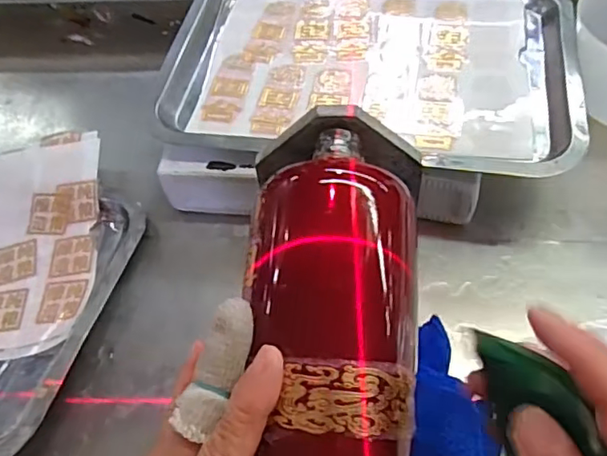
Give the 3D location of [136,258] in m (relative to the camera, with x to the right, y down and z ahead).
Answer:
(-0.119, 0.021, 0.409)

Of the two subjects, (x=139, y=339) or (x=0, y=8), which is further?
(x=0, y=8)

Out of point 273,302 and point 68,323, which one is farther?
point 68,323

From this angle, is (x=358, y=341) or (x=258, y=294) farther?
(x=258, y=294)

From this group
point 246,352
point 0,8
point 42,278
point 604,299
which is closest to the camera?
point 246,352

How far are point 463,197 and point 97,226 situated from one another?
269 mm

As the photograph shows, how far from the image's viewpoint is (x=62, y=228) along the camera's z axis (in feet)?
1.413

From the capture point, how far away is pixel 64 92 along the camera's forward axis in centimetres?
52.2

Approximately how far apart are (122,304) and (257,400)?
0.654 feet

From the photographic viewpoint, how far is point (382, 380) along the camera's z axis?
235 millimetres

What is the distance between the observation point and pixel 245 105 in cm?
42.2

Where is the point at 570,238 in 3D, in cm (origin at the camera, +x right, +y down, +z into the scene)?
(18.9, 0.7, 39.3)

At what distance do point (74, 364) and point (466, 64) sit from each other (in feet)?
1.143

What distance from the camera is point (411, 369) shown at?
0.261 metres

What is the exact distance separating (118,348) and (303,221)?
7.26 inches

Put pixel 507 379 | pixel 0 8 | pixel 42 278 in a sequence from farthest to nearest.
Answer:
pixel 0 8 > pixel 42 278 > pixel 507 379

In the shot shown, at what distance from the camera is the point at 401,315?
0.265 metres

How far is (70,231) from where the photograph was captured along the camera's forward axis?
0.430 m

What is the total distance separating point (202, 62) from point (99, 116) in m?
0.118

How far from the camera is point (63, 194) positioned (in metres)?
0.435

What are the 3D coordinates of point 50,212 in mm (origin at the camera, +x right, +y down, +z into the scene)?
(-191, -12, 434)

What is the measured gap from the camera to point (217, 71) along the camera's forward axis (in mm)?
447

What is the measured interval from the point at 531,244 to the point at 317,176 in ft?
0.645
